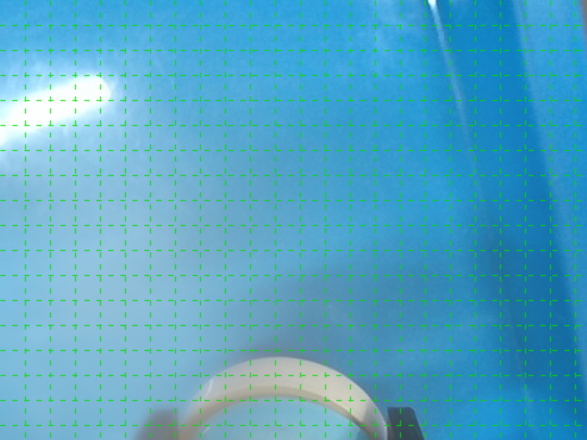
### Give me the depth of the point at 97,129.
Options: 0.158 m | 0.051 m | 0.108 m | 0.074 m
0.158 m

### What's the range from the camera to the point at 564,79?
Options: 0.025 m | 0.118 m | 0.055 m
0.118 m

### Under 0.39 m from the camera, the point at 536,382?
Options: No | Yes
Yes

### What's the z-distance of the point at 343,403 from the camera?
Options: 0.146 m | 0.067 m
0.146 m

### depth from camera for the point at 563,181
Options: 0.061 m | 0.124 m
0.124 m

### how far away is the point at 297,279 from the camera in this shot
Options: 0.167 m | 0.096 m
0.167 m

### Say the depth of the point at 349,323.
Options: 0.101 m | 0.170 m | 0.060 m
0.170 m

